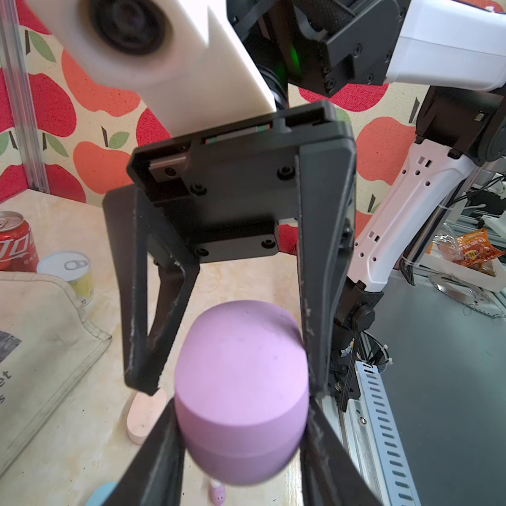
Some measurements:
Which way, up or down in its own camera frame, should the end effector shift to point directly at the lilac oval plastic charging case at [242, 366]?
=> Up.
